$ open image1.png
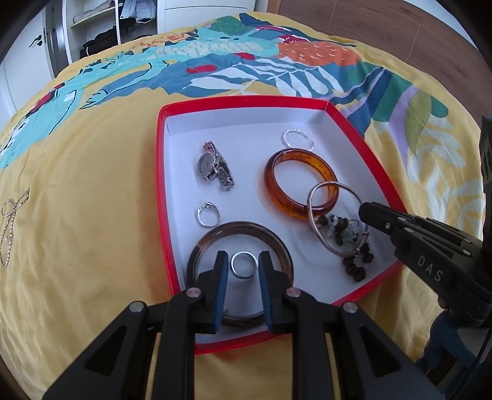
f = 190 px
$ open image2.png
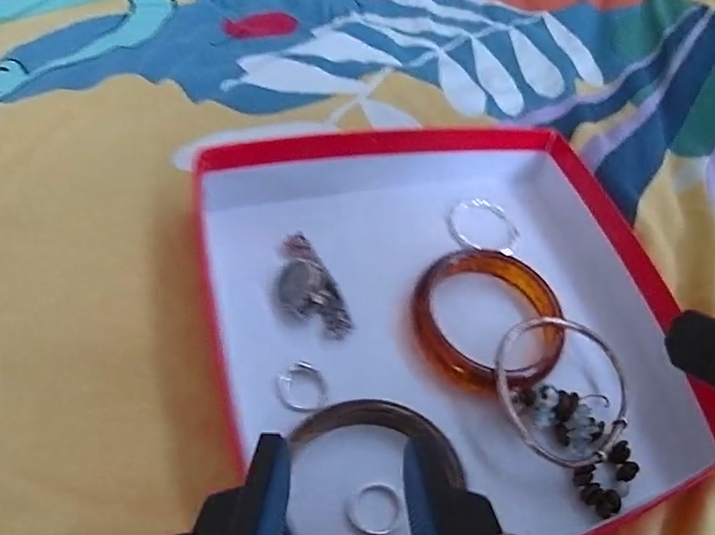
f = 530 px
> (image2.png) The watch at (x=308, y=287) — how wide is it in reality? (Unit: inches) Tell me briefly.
Something like 1.2 in.
